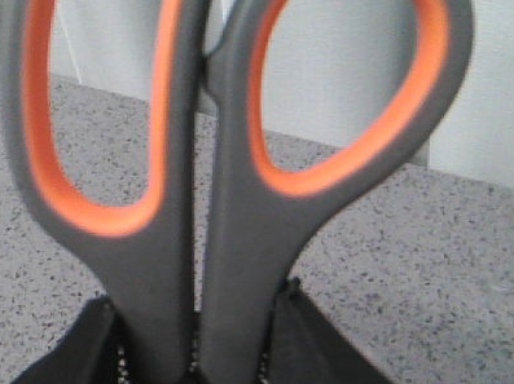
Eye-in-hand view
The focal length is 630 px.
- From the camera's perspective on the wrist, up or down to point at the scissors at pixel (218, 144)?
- Up.
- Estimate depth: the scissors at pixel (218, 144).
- Approx. 3.7 inches.
